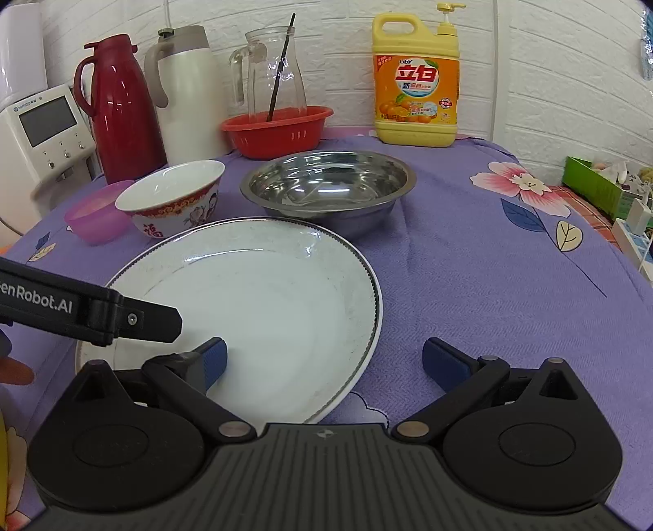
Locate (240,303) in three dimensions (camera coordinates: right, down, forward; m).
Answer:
(-0.054, 0.023, 0.184)

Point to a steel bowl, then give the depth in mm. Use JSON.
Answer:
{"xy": [327, 188], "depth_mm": 280}

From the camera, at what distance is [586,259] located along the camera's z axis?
0.644ft

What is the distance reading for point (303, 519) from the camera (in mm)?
34

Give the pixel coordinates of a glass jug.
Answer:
[274, 74]

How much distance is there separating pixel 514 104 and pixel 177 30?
2.173 feet

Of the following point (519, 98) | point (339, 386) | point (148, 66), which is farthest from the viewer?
point (519, 98)

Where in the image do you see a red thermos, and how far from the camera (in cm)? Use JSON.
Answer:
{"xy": [118, 106], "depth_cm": 40.5}

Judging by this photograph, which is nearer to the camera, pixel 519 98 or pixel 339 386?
pixel 339 386

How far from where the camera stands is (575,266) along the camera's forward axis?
7.60 inches

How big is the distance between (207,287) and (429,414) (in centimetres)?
17.1

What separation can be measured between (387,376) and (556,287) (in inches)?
5.87

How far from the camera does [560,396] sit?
0.063 metres

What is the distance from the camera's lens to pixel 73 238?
29.8 cm

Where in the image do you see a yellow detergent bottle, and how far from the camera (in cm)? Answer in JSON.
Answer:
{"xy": [416, 78], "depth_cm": 40.1}

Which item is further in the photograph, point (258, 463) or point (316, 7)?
point (316, 7)

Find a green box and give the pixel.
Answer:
(596,188)

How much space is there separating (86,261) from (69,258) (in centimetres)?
4.1

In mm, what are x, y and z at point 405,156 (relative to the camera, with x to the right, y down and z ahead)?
(117, -162, 420)

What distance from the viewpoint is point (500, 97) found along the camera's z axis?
48.1 cm

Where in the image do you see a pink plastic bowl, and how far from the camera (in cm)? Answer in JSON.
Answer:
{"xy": [96, 217], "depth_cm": 24.9}

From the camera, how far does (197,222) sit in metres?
0.256

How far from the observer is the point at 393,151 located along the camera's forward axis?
1.451 ft
